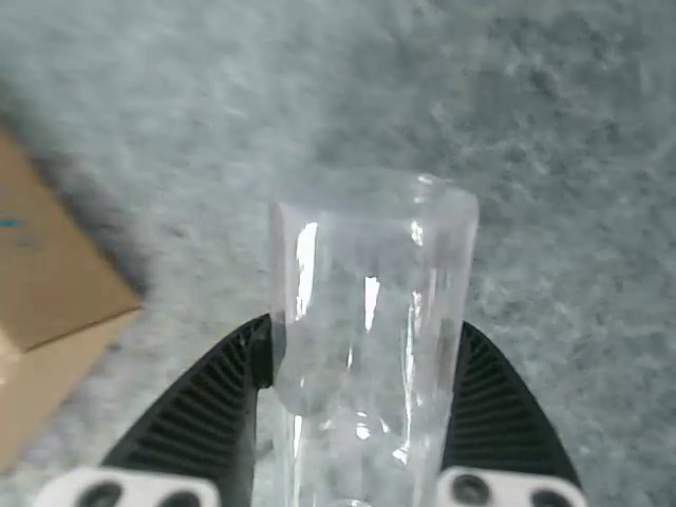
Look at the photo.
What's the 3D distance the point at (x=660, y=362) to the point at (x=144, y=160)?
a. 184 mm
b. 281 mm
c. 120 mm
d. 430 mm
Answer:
a
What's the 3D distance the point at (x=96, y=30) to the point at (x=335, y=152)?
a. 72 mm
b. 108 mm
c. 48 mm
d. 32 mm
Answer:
b
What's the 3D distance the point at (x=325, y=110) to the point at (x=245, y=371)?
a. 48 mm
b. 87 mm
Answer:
b
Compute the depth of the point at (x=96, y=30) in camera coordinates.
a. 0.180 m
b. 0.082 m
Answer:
a
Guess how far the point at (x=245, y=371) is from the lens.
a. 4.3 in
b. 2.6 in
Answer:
a
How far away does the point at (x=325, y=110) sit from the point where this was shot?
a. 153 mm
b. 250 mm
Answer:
a
